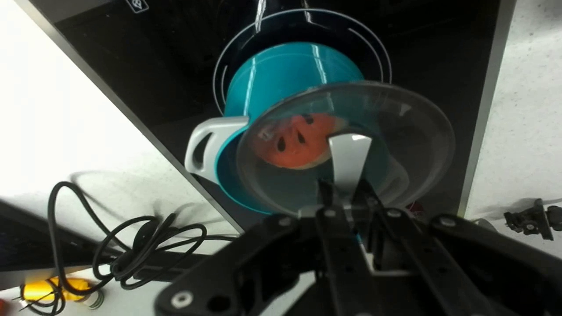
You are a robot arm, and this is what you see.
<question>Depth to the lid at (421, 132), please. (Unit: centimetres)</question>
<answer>The lid at (421, 132) lies at roughly 15.0 cm from the camera.</answer>
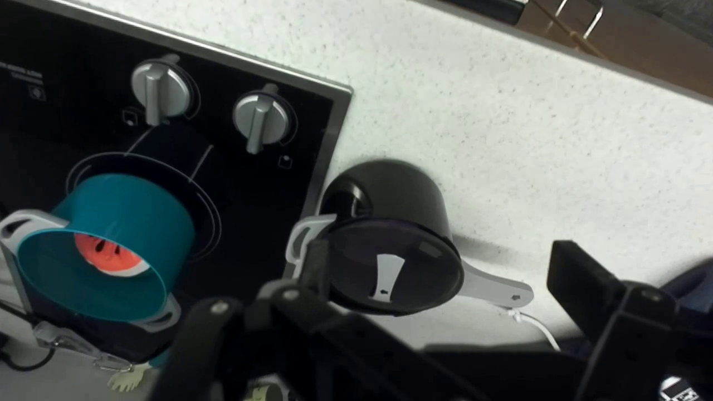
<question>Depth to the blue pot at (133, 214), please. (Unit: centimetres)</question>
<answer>The blue pot at (133, 214) lies at roughly 32.1 cm from the camera.</answer>
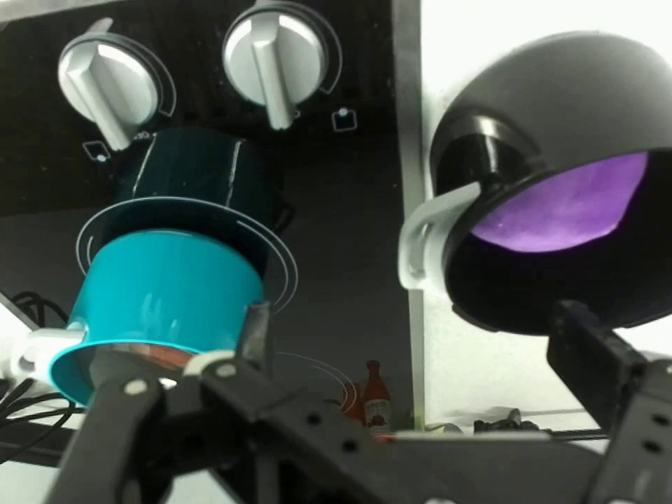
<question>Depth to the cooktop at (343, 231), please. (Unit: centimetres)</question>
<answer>The cooktop at (343, 231) lies at roughly 31.0 cm from the camera.</answer>
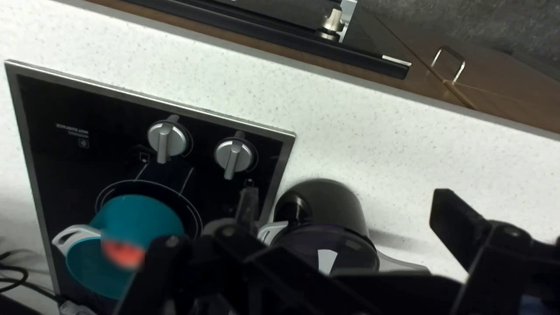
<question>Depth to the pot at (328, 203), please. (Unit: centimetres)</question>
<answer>The pot at (328, 203) lies at roughly 34.4 cm from the camera.</answer>
